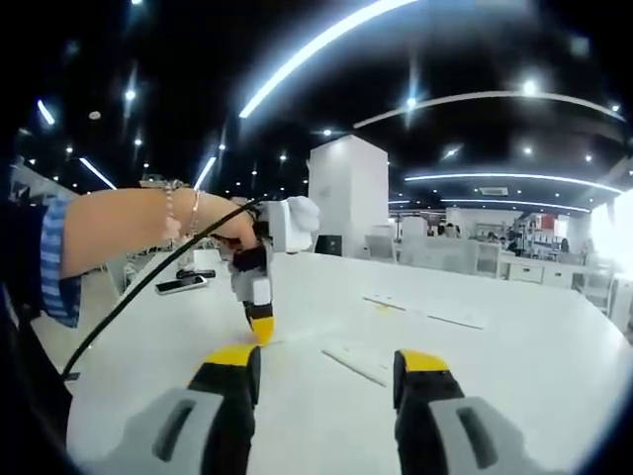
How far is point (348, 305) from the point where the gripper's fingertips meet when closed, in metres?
0.29

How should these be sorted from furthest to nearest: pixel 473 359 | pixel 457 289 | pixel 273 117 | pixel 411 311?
pixel 273 117 > pixel 457 289 > pixel 411 311 > pixel 473 359

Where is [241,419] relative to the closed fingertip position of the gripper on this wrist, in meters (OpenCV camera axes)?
(-0.041, 0.004, -0.075)

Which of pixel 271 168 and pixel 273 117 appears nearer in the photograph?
pixel 273 117

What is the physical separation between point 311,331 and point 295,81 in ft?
8.88

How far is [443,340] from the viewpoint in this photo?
0.790 ft

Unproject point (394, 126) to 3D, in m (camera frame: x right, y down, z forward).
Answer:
(1.116, -2.007, 2.748)

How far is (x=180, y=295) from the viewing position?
40.2 centimetres

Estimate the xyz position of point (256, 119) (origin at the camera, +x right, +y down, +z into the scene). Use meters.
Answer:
(-1.036, -2.041, 2.607)

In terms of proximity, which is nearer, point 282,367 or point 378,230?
point 282,367

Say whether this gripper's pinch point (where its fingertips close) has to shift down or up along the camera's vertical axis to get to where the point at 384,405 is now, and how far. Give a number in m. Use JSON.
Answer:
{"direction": "down", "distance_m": 0.080}

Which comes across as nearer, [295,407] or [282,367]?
[295,407]

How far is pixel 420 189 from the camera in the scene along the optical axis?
4.59 meters

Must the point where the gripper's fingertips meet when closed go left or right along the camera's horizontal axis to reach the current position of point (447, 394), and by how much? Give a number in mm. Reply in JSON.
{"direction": "right", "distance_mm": 37}

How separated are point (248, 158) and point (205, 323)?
426.2 centimetres

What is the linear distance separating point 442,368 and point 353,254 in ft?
10.02

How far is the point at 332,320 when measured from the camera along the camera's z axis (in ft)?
1.11

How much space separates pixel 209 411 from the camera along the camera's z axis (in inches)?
1.81

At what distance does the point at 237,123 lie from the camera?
2612 millimetres

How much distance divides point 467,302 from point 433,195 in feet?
16.74

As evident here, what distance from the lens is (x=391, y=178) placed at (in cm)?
437.6

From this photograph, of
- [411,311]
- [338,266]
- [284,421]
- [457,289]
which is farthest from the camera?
[338,266]

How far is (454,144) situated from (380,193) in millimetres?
1742

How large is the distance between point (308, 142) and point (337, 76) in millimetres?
1657

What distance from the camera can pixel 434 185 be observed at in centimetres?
435.6

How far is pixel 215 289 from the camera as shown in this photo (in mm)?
477

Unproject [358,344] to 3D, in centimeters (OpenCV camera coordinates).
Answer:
(4.6, 12.4, 25.6)
